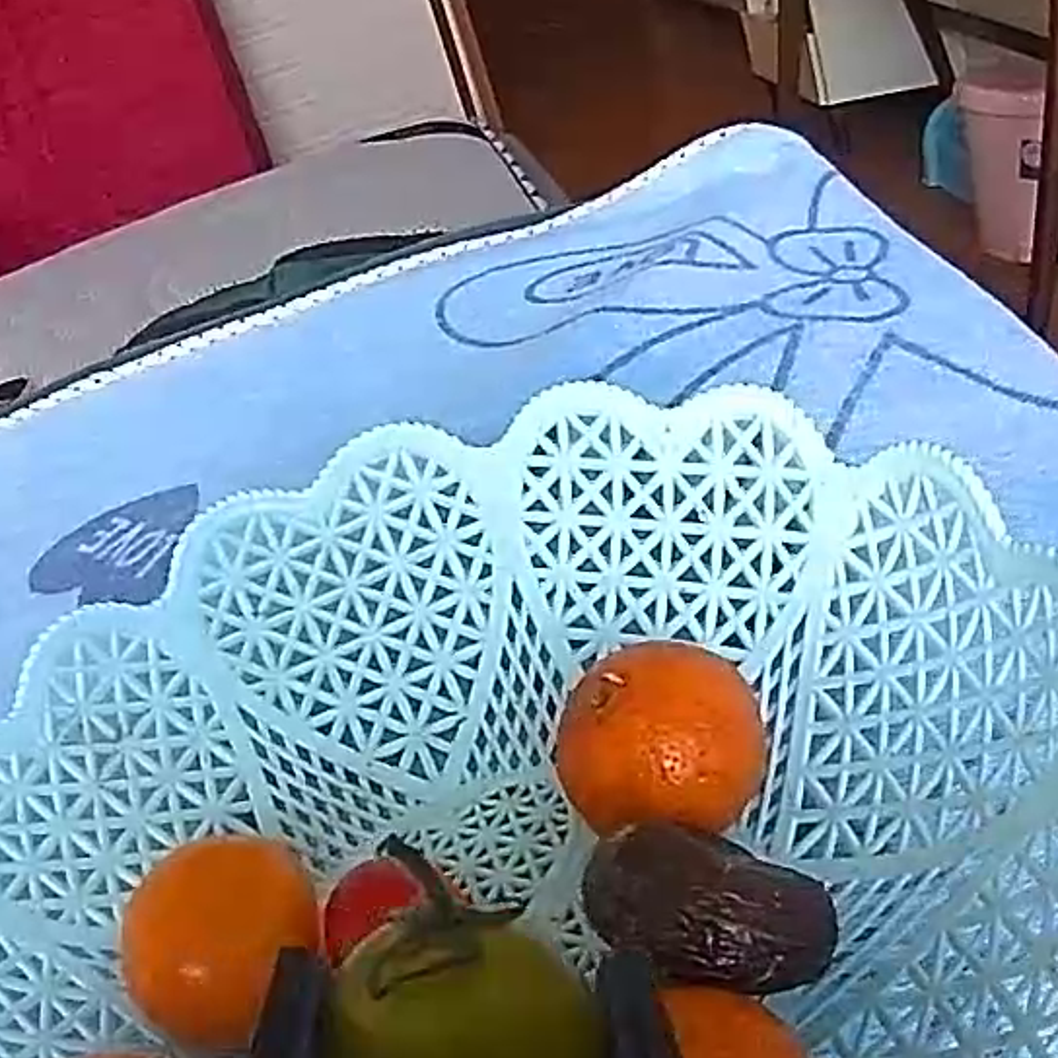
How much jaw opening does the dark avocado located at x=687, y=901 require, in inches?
0.8 inches
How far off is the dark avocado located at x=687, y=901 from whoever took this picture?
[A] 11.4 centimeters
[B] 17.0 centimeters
B
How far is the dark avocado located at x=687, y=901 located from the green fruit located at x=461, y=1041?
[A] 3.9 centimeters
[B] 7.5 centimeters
B
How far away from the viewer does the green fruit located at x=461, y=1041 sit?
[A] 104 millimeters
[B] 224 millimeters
A
